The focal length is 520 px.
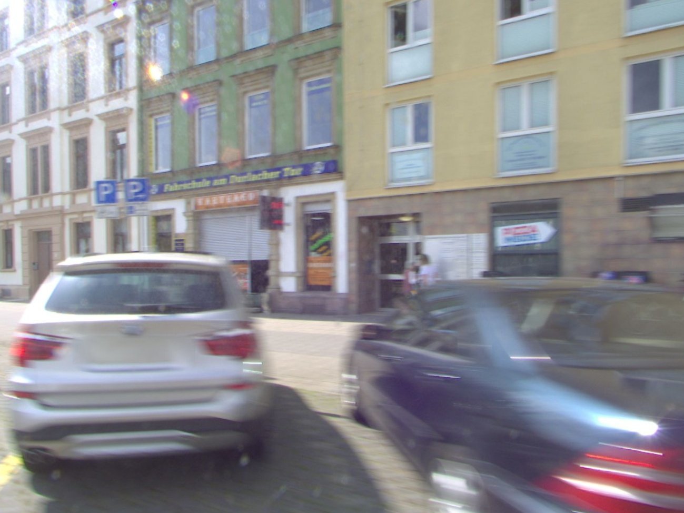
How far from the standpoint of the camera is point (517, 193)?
42.3 ft

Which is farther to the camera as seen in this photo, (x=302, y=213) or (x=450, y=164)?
(x=302, y=213)

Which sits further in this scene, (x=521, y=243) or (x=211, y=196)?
(x=211, y=196)

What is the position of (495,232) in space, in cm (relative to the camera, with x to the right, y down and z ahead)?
(383, -56, 1313)

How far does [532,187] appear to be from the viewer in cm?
1274

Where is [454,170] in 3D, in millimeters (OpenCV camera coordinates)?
(2897, -2127, 13591)

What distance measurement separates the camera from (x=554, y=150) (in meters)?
12.5

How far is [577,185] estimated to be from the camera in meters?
12.3

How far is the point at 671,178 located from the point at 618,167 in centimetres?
103

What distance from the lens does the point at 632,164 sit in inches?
460

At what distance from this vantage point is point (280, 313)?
16216mm

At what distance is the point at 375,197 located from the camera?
48.4ft

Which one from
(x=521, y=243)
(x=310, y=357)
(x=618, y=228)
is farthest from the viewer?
(x=521, y=243)

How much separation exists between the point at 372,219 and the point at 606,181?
647 centimetres

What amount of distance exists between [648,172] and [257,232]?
11.2 m

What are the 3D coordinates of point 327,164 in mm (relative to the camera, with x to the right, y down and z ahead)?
(-448, -2632, 15594)

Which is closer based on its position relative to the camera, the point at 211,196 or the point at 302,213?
the point at 302,213

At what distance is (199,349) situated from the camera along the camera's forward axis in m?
3.44

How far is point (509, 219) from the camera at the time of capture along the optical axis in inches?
513

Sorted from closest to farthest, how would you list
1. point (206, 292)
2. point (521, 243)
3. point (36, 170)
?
point (206, 292) → point (521, 243) → point (36, 170)

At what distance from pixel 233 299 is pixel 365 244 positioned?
12025mm

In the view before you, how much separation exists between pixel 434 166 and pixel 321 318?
503cm

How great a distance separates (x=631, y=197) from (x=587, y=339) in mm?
9224
